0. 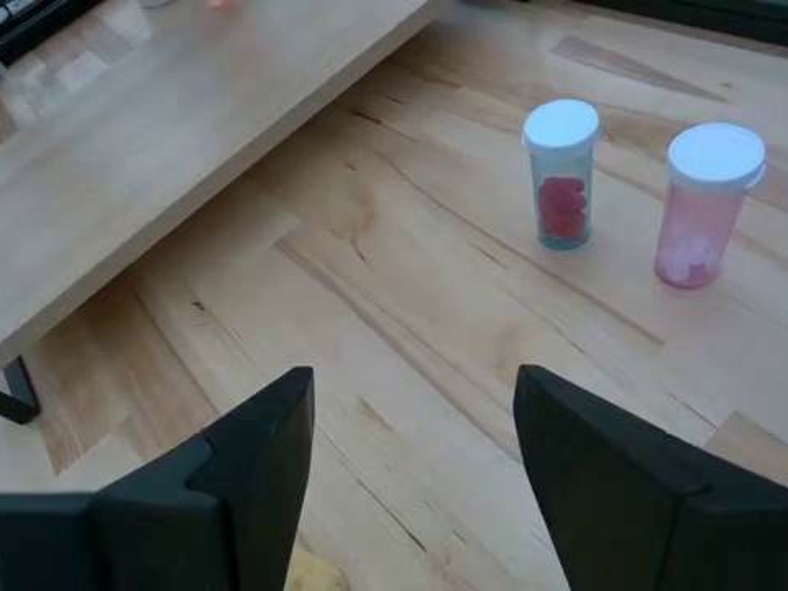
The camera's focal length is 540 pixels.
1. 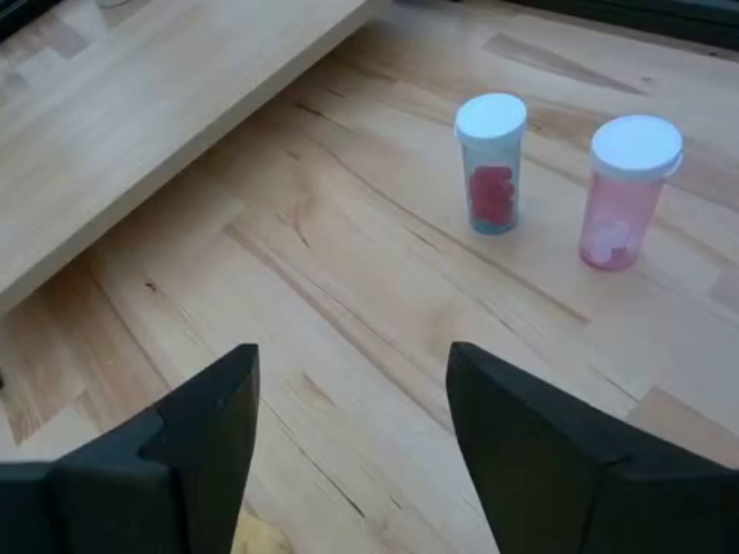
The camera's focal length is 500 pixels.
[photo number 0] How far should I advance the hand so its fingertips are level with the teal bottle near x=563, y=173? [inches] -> 4.3 inches
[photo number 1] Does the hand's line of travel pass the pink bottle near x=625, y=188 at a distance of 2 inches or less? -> no
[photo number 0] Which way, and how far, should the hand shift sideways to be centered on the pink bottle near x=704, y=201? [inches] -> 3.9 inches right
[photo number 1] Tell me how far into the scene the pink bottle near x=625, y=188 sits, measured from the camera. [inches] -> 6.8 inches
